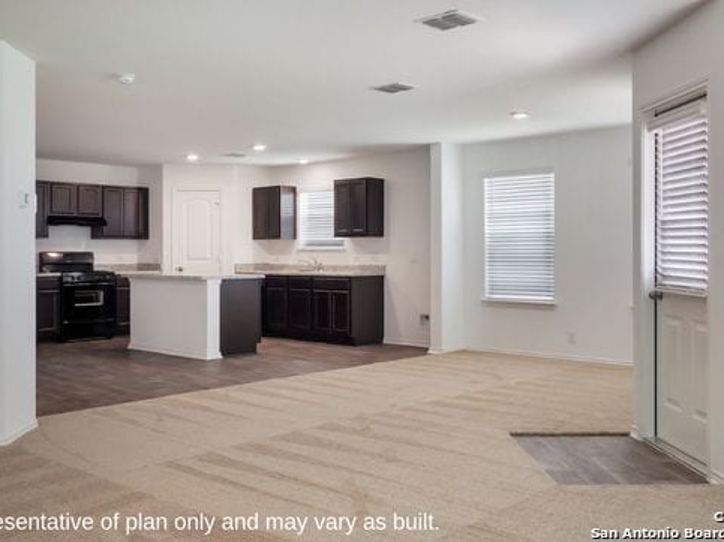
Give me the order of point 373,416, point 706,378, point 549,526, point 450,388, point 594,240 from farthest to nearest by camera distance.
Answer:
1. point 594,240
2. point 450,388
3. point 373,416
4. point 706,378
5. point 549,526

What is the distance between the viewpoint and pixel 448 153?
9.16 metres

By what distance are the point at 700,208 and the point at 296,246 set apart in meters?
7.73

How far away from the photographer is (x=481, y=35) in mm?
4731

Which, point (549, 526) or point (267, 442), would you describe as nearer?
point (549, 526)

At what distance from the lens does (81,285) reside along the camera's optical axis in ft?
33.3

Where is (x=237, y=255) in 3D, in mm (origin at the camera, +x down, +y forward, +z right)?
(-246, 11456, -1944)

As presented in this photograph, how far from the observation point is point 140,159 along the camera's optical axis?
34.5ft

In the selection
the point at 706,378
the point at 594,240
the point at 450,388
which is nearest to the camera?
the point at 706,378

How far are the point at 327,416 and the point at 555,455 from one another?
1722 millimetres

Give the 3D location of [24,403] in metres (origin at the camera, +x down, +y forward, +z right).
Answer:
(0.91, 4.99, -2.30)

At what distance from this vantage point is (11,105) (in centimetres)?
484

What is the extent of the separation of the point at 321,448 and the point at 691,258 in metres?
2.51

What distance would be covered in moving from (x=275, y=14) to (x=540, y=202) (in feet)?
17.2

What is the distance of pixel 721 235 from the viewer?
3877 mm

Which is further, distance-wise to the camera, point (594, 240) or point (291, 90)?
point (594, 240)

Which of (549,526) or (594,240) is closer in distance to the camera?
(549,526)

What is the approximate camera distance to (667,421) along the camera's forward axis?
4.67m

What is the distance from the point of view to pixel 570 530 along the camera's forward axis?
321 centimetres

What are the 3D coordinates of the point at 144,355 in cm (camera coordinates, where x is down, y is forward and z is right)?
(102, 878, -261)

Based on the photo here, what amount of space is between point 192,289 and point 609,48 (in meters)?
5.41

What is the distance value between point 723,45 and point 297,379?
463cm

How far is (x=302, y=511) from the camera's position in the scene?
3434 mm
